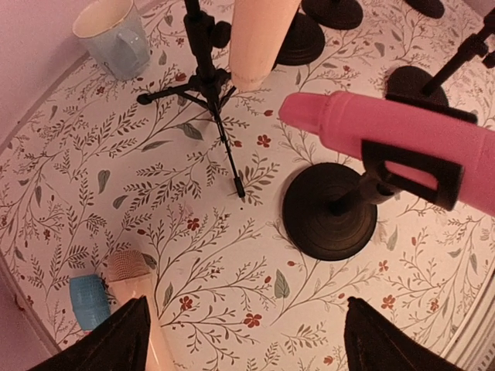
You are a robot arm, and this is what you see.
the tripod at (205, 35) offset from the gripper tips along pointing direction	14.8 cm
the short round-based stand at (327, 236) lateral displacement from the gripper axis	8.7 cm right
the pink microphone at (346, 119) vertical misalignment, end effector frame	6.5 cm up
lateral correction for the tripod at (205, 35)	left
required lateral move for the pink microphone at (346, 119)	right
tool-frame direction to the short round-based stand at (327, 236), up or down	down
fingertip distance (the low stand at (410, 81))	39.3 cm
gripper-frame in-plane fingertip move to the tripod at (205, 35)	3.1 cm left and 11.1 cm up
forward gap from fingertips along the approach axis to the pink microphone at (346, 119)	5.2 cm
